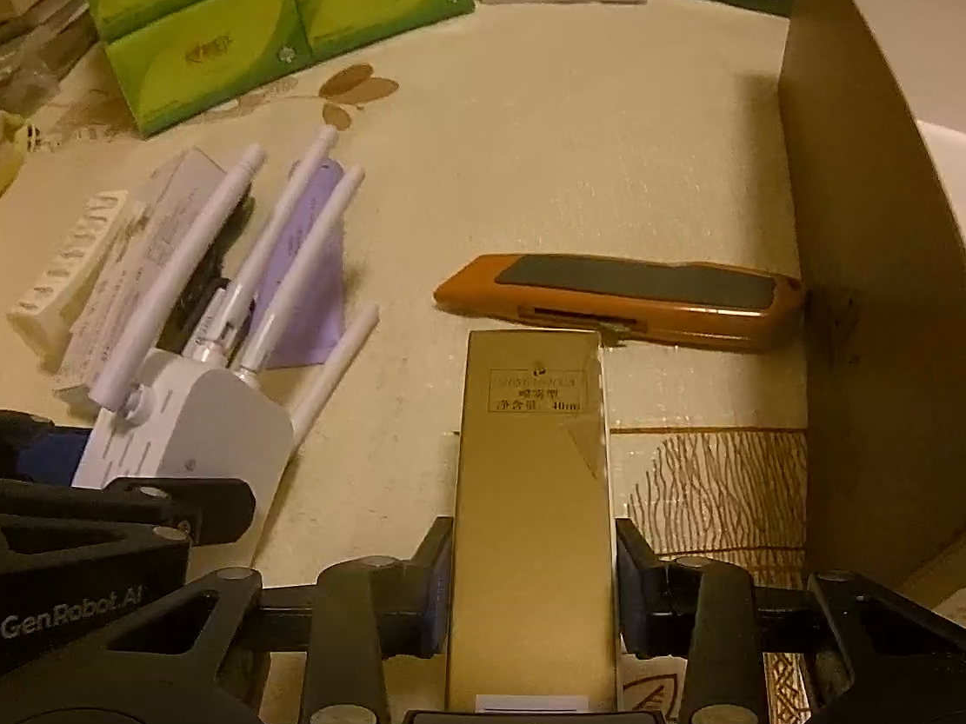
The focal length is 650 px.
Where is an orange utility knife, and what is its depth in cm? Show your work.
Pixel: (676, 304)
Endpoints: (446, 281), (793, 313)
Span in pixels = √((793 - 446)² + (313 - 281)²) = 348 px
True span ≈ 13.6 cm
Depth = focal length · true span / span in pixels = 650 · 13.6 / 348 = 25.4 cm
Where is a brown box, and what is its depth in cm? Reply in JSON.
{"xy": [532, 637], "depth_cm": 11.3}
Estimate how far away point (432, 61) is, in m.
0.397
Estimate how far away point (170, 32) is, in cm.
33.3
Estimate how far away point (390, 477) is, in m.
0.219
